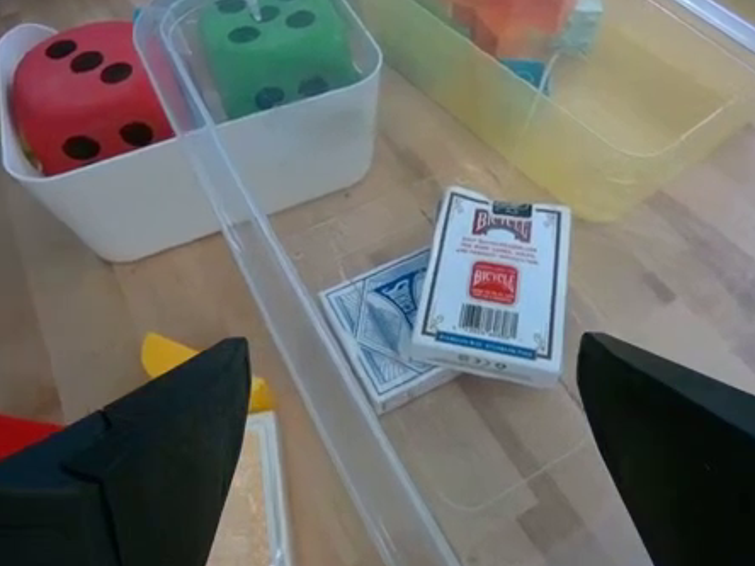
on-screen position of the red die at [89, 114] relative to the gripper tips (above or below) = above
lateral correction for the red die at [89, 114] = 15.6 cm to the left
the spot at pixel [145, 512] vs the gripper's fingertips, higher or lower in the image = lower
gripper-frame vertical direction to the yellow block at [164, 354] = down
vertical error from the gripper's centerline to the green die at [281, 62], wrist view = 5.8 cm up
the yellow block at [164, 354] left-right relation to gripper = left
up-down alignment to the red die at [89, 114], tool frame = 3.4 cm up
